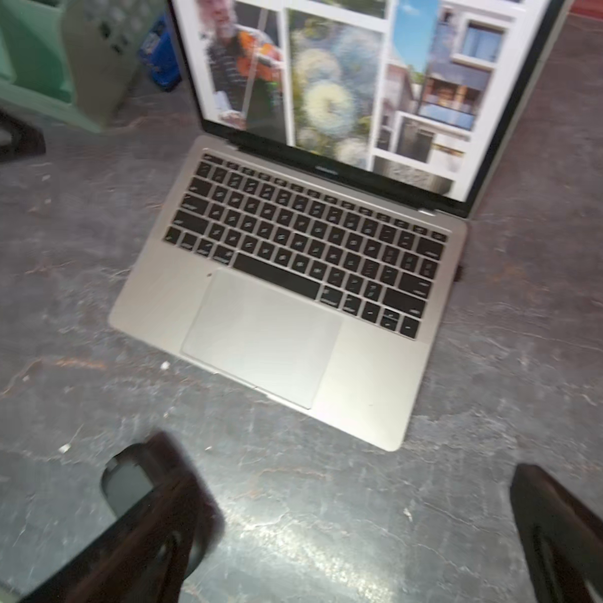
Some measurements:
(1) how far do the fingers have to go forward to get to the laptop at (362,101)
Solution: about 262 millimeters
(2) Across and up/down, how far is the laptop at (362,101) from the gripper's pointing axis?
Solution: 7 millimeters right, 96 millimeters up
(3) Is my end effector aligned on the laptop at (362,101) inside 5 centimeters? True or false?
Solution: false
